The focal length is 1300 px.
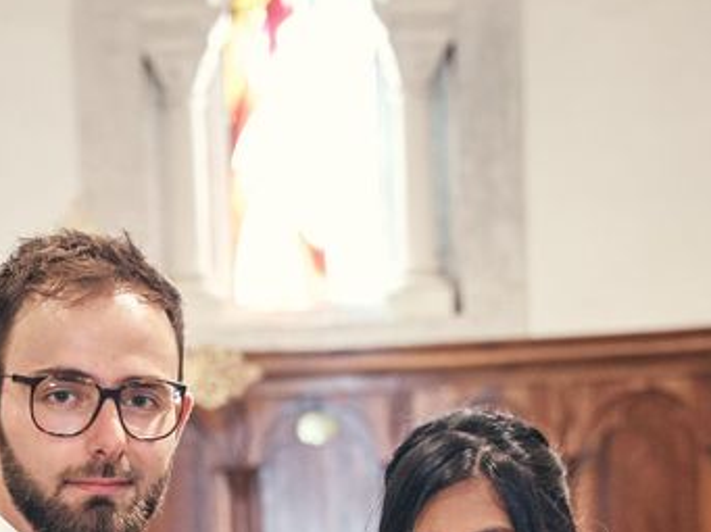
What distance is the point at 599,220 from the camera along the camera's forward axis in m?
6.09

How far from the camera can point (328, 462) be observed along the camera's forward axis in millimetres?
6146

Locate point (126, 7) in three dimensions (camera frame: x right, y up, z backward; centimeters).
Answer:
(-108, 121, -610)

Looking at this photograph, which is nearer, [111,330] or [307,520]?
[111,330]

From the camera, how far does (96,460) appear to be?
1.67 meters

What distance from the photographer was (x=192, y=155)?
625cm

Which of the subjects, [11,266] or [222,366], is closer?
[11,266]

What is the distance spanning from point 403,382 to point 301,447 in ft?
1.88

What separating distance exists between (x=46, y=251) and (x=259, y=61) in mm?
5003

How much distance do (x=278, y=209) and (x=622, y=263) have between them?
1.71 metres

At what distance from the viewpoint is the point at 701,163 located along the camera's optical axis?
607 cm

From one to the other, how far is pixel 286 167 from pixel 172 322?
4824 millimetres

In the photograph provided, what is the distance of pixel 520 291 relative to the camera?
19.9 ft

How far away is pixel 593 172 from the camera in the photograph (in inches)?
241

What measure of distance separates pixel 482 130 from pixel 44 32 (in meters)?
2.09

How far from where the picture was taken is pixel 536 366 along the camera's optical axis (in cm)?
606

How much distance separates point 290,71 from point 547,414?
84.5 inches

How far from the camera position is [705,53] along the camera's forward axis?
6.09 metres

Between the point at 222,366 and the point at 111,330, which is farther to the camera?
the point at 222,366

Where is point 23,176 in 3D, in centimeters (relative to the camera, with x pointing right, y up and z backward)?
(-152, 41, -591)

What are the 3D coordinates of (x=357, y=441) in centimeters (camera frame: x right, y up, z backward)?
(1, -83, -615)
